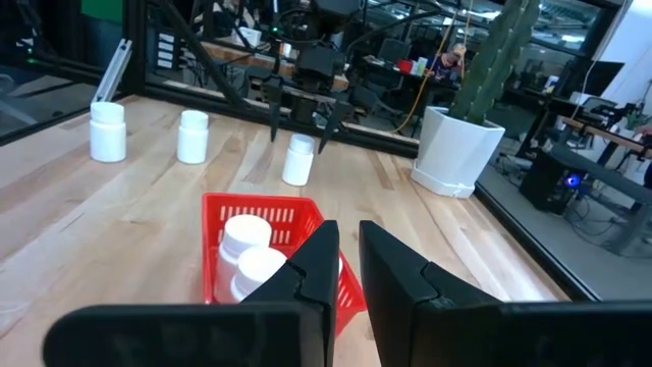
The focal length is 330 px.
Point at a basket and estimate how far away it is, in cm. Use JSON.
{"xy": [292, 215], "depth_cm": 35.9}
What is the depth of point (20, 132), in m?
0.452
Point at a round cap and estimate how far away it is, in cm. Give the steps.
Pixel: (302, 143)
Opposite edges: (290, 142), (314, 146)
Apparent size = √((314 − 290)² + (146 − 142)²) = 24 px
Real size ≈ 3.7 cm
Distance from the camera = focal length × real size ÷ apparent size = 330 × 3.7 ÷ 24 = 50.9 cm
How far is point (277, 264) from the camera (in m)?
0.232
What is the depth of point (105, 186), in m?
0.391
